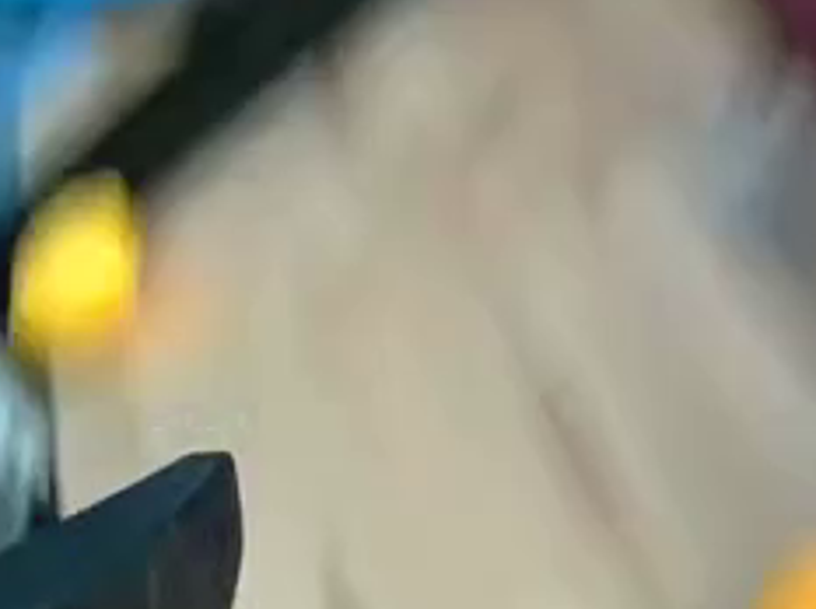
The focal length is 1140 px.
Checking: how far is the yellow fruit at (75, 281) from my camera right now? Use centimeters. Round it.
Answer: 50 centimeters.
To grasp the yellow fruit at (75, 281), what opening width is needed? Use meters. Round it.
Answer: 0.05 meters.
